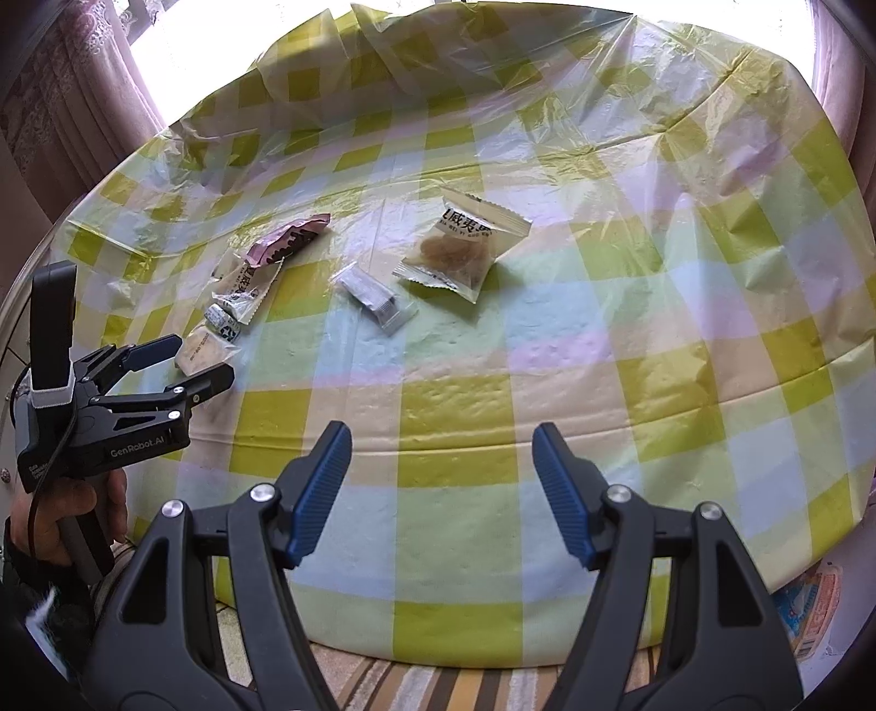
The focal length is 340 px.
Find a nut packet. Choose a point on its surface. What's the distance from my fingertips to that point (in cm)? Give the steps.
Where the fingertips would meet: pixel (445, 433), depth: about 12.9 cm
Nut packet: pixel (454, 255), depth: about 19.6 cm
Forward = object depth - fingertip depth = 19.6 - 12.9 = 6.7 cm
Right of the fingertips: about 0.6 cm
Down from the fingertips: about -8.7 cm
Distance = sqrt(forward^2 + right^2 + down^2) = sqrt(6.7^2 + 0.6^2 + (-8.7)^2) = 11.0 cm
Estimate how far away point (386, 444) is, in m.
0.159
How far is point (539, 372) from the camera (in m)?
0.164
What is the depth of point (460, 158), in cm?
30.1
